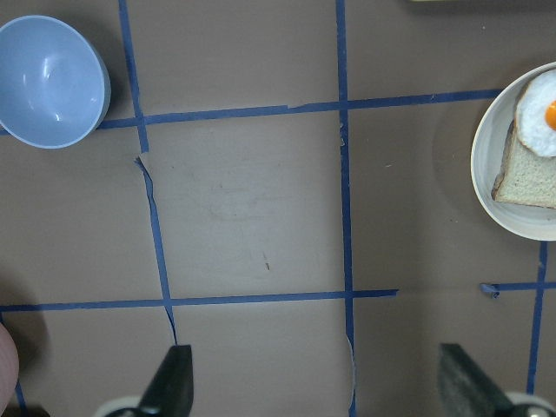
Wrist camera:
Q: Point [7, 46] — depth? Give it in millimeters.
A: 425 millimeters.
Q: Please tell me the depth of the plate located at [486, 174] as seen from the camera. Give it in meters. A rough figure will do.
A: 0.46 meters.
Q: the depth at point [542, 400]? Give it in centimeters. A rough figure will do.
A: 54 centimeters.
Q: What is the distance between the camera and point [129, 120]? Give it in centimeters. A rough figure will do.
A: 48 centimeters.
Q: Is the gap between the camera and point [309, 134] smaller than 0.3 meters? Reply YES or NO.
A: NO.
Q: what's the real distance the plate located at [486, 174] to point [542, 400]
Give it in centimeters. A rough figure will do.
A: 33 centimeters.
